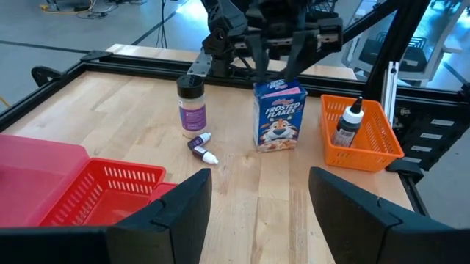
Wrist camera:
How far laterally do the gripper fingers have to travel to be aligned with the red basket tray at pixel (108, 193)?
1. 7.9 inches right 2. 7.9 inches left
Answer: 2
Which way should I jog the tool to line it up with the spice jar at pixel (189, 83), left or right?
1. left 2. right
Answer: 1
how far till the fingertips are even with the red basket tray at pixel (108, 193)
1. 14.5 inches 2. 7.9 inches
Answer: 2
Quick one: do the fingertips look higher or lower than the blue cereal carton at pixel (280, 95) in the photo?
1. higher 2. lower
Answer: 2
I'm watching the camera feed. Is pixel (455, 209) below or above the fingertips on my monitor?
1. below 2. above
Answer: 1
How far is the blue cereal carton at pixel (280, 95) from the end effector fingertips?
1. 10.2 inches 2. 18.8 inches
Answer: 1
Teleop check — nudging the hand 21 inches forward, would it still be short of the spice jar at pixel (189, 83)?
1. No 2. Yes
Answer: 1
